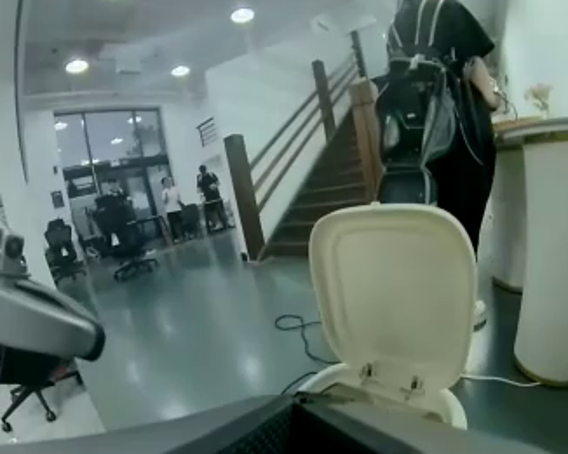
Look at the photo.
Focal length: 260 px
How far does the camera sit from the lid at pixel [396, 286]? approx. 28.0 centimetres
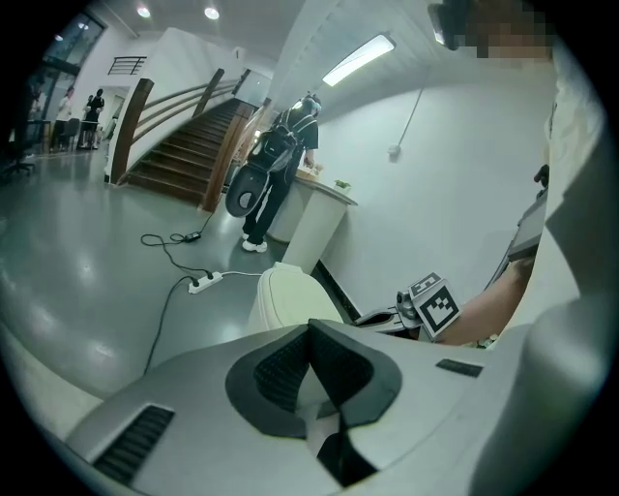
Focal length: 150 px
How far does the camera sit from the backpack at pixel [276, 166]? approx. 109.6 centimetres
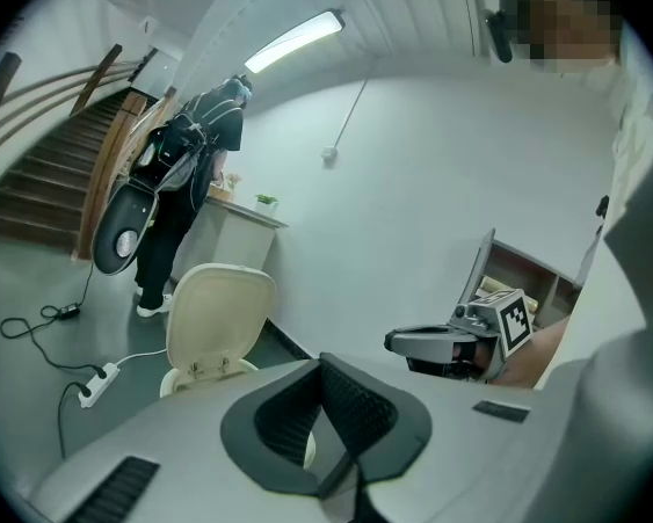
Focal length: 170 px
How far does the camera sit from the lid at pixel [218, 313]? approx. 28.8 centimetres
